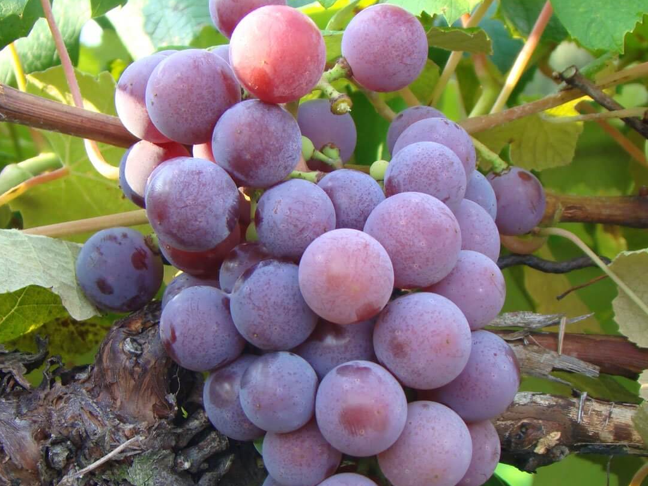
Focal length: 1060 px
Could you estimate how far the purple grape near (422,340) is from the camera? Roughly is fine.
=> 8 inches.
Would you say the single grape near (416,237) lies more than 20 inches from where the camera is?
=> No.
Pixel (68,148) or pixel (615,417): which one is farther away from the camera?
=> Pixel (68,148).
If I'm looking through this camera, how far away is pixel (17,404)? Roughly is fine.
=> 10 inches.
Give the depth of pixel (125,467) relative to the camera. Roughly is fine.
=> 10 inches.
